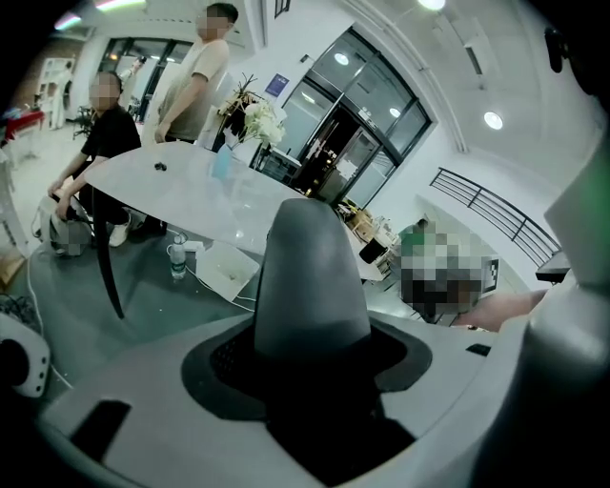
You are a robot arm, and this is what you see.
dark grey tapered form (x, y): <310, 276>
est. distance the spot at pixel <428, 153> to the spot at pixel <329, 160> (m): 3.17
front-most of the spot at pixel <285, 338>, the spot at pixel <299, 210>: spot at pixel <285, 338>
